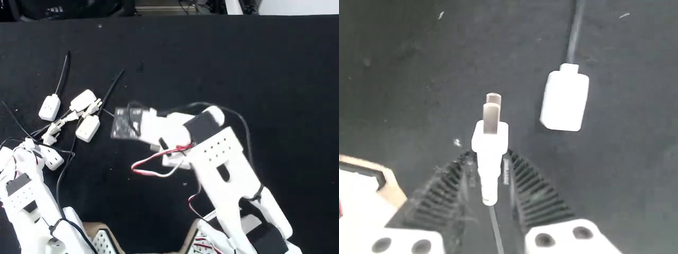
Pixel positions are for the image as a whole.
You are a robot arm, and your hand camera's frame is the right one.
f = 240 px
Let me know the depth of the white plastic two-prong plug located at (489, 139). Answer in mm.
Roughly 112 millimetres from the viewpoint.
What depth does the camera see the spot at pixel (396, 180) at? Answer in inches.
Roughly 8.9 inches.
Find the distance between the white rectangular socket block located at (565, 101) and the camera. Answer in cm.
Around 20.5 centimetres.
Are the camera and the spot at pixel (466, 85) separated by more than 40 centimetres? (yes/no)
no
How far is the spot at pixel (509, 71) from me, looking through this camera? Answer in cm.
Approximately 21.0 centimetres.
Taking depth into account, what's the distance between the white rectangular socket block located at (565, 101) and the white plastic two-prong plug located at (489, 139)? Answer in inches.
4.4 inches or so.
